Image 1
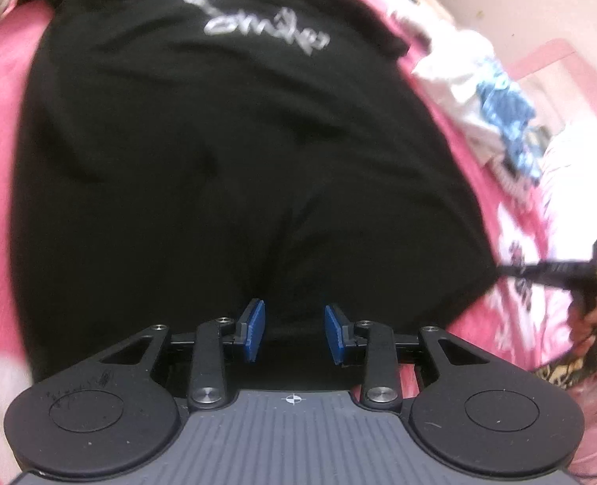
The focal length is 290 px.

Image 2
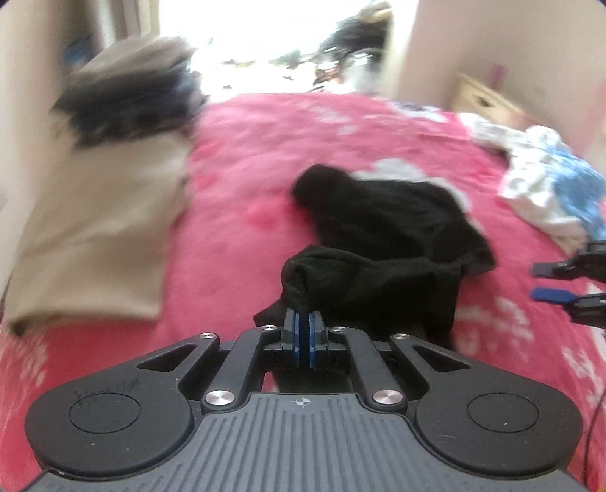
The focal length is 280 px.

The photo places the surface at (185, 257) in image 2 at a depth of 0.30 metres.
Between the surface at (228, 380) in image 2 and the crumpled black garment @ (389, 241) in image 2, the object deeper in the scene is the crumpled black garment @ (389, 241) in image 2.
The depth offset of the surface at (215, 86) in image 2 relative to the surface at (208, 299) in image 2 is 1.57 metres.
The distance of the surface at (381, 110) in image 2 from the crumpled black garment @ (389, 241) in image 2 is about 0.50 metres.
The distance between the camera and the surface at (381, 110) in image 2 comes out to 0.65 metres.
